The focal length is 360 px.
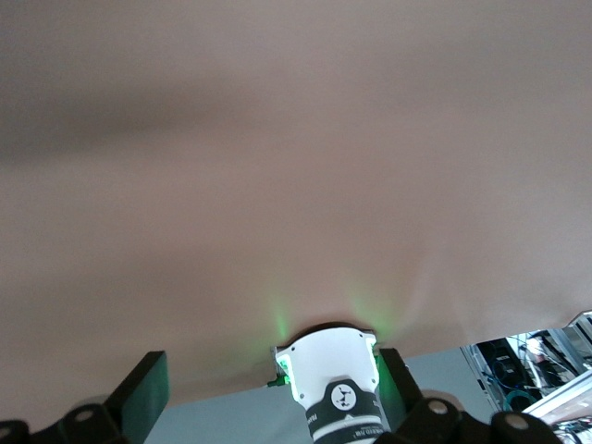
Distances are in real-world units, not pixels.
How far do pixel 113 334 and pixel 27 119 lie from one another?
341 mm

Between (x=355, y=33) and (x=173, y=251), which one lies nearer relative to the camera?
(x=355, y=33)

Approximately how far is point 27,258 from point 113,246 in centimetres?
8.7

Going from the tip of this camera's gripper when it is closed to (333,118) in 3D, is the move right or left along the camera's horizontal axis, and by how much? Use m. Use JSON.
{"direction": "right", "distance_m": 0.043}

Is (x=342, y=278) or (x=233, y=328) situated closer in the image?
(x=342, y=278)

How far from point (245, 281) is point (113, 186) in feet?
0.698

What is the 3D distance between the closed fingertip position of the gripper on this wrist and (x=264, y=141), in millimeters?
216

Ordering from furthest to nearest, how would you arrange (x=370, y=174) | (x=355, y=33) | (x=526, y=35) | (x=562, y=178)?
(x=562, y=178) > (x=370, y=174) > (x=526, y=35) > (x=355, y=33)

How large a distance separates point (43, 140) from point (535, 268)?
71.8 centimetres

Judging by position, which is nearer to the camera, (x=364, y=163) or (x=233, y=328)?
(x=364, y=163)

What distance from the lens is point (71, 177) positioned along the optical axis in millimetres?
318

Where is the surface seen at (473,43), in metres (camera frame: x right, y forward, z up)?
(0.148, 0.300, 0.153)

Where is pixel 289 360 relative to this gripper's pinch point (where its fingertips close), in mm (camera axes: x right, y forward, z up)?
(-5, 461, -179)

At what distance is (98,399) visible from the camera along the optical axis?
0.665 metres

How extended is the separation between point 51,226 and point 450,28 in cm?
40.7

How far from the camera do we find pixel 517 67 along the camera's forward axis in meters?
0.324

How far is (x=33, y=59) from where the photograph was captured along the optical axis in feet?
0.811

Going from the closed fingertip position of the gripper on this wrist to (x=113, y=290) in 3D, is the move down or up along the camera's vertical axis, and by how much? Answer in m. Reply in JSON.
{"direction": "down", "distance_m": 0.024}

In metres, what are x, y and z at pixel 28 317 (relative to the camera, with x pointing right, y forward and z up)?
(-0.340, 0.447, -0.119)

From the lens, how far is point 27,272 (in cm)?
39.1

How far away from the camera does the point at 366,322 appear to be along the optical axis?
25.28 inches

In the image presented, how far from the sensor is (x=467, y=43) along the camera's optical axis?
299 mm

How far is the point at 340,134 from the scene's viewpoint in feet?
1.116

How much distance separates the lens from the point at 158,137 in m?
0.307

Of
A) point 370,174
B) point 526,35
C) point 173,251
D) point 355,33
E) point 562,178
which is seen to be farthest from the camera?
point 562,178

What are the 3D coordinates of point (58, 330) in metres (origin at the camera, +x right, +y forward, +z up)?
(-0.324, 0.479, -0.145)

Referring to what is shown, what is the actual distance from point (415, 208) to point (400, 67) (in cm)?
18.9
